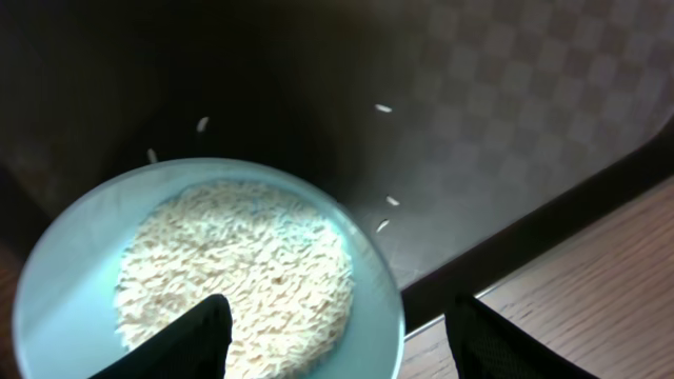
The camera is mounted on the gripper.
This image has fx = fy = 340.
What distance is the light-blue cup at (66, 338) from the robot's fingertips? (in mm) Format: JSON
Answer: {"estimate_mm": 92}
